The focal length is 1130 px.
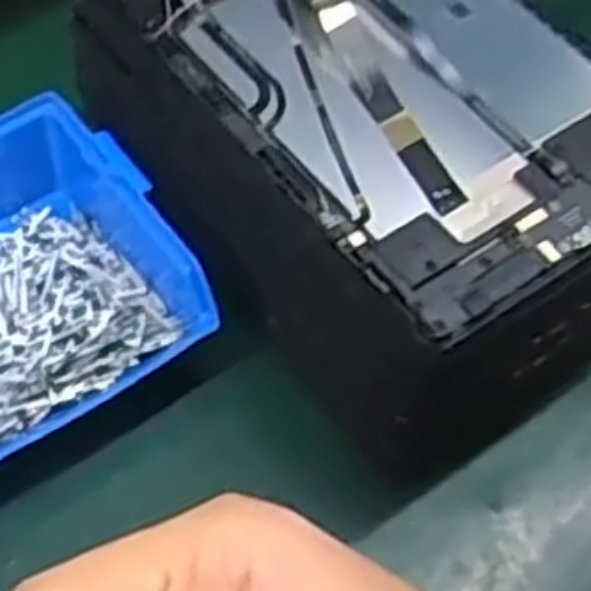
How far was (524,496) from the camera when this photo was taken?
0.48 meters

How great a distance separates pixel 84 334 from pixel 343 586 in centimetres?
28.5

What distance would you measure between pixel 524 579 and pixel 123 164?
23.8cm

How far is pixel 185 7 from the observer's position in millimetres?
469

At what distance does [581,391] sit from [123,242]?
0.22 meters

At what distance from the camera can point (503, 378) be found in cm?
48.5

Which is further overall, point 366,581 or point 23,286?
point 23,286

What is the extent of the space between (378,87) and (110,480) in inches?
7.73

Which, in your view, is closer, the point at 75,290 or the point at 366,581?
the point at 366,581

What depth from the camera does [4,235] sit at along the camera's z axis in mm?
530

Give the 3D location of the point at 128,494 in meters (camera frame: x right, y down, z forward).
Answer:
(-0.071, 0.084, 0.476)

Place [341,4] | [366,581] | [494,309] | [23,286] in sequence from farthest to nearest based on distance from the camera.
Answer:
[23,286] > [341,4] > [494,309] > [366,581]

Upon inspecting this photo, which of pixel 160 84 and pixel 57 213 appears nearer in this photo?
pixel 160 84

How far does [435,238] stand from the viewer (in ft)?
1.35

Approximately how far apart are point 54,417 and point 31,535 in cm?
5.0

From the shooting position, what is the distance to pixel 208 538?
218mm

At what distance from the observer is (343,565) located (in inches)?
8.78

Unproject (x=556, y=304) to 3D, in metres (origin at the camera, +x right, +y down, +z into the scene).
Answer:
(0.103, 0.003, 0.456)

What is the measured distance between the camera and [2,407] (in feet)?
1.53

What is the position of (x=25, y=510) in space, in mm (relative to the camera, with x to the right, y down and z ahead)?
(-115, 92, 476)

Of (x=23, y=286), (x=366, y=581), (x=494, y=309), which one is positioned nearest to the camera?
(x=366, y=581)

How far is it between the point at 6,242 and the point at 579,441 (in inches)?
10.87

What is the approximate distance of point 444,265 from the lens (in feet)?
1.34
